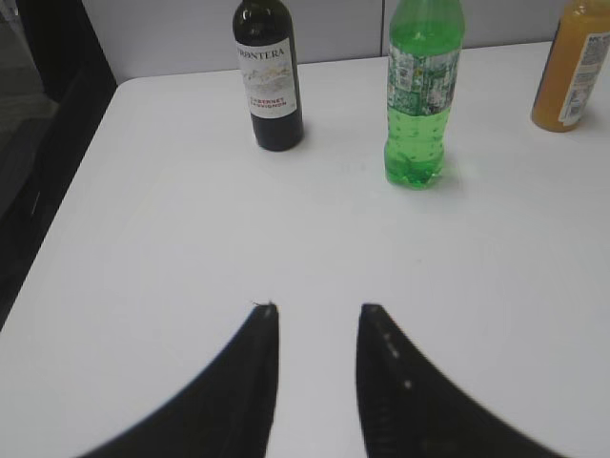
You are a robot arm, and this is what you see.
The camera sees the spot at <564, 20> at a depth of 18.3 in.
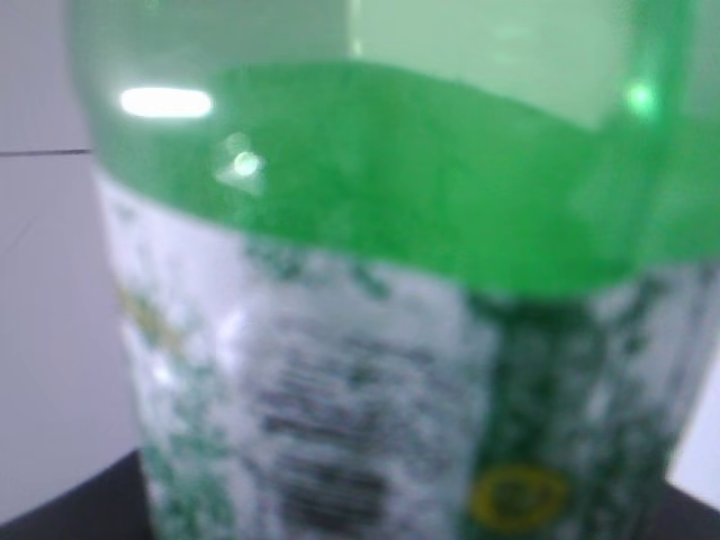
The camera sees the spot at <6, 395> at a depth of 17.7 in.
